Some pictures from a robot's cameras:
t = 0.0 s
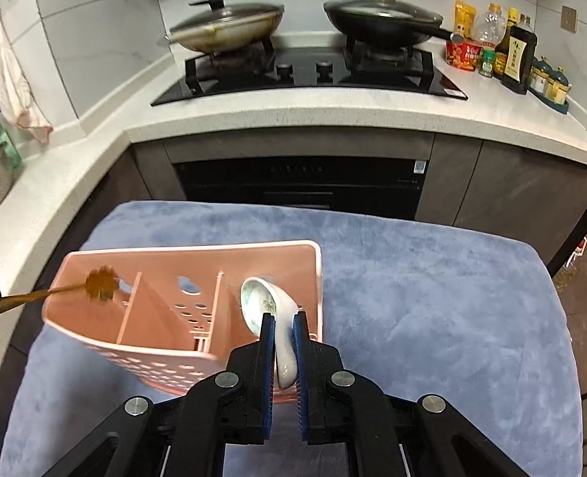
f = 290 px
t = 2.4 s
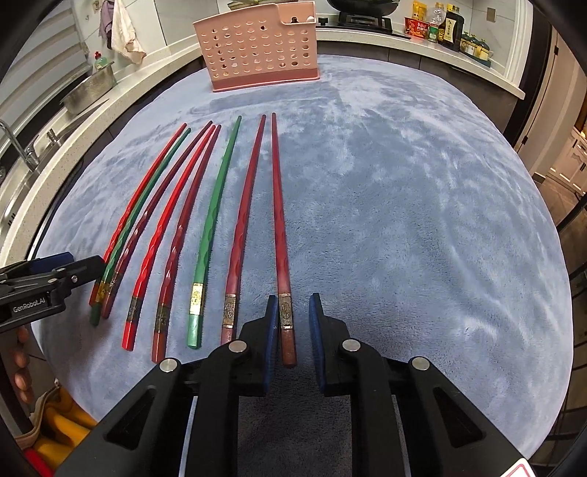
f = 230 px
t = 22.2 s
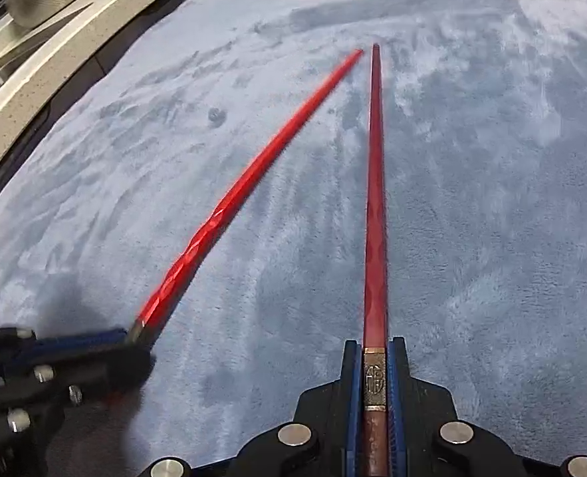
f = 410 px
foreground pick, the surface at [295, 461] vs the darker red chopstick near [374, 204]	surface at [295, 461]
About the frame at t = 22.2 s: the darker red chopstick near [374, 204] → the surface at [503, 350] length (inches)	3.0
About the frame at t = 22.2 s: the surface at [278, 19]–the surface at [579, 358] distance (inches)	13.4
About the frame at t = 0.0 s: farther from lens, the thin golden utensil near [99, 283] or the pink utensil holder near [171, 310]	pink utensil holder
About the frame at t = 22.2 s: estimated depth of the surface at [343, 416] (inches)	3.4
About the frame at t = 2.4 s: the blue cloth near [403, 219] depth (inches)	5.5
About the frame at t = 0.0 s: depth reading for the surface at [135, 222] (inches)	16.2
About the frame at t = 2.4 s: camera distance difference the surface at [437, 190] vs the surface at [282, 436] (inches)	2.5
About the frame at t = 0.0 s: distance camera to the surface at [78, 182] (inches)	16.9
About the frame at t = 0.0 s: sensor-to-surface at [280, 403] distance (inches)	8.9
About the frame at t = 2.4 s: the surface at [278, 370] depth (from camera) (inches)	4.1
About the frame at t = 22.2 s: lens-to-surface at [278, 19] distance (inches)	12.9
